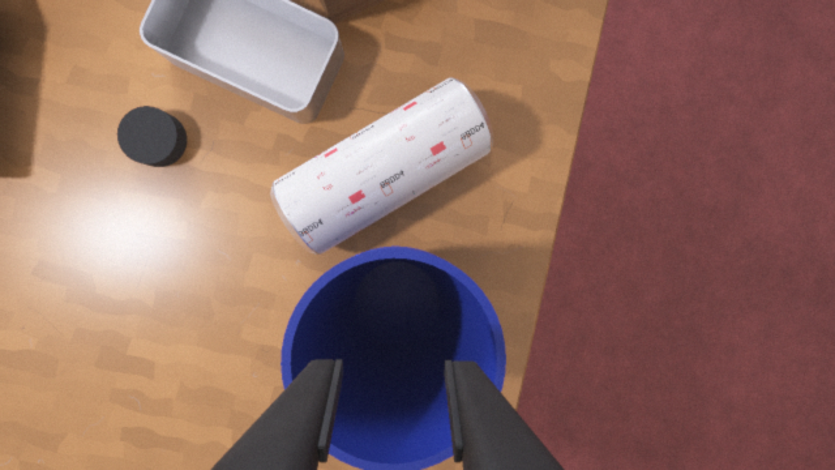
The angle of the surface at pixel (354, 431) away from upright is 0°.
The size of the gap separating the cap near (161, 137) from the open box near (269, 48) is 3 centimeters.
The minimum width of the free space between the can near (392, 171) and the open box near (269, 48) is 3 centimeters.
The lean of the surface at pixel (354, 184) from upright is 81°.
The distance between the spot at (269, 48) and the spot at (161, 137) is 9 centimeters.
